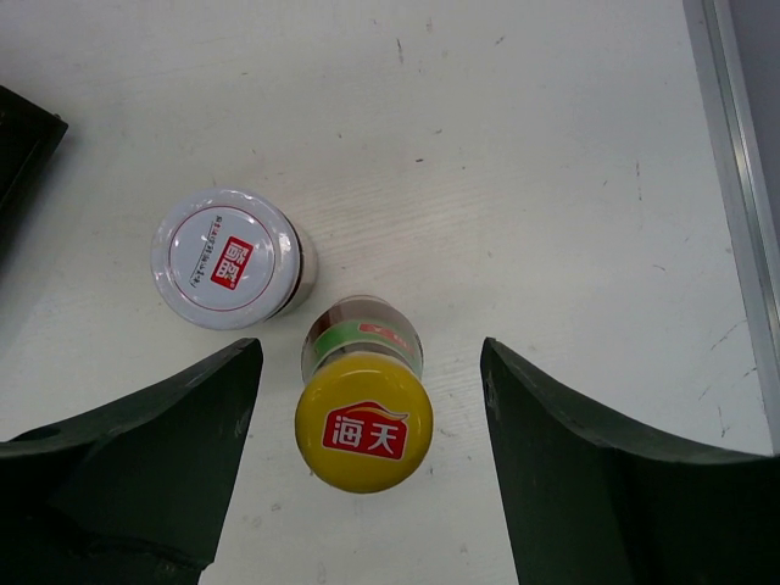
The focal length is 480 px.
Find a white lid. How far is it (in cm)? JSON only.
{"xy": [226, 258], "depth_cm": 19.9}
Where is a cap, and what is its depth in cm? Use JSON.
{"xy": [363, 422], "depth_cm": 10.9}
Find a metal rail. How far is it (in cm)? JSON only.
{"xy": [731, 146], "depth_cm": 31.8}
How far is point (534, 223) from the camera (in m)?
0.303
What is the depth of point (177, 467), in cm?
9.4
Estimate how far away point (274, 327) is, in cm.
29.5
